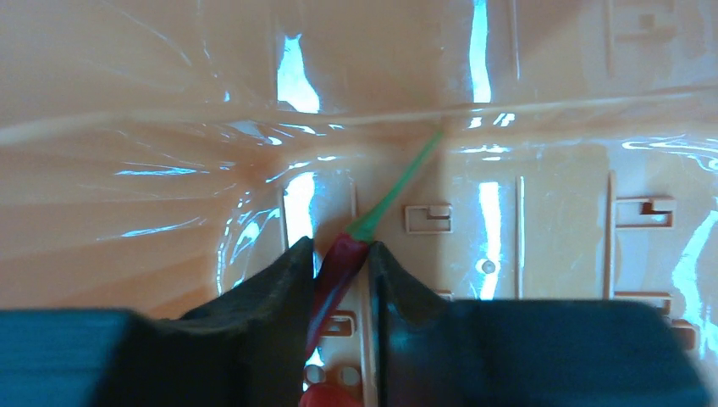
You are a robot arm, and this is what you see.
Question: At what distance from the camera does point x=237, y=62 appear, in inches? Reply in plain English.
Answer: Roughly 6.6 inches from the viewpoint.

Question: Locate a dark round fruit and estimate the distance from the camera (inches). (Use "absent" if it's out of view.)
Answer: absent

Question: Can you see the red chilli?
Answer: yes

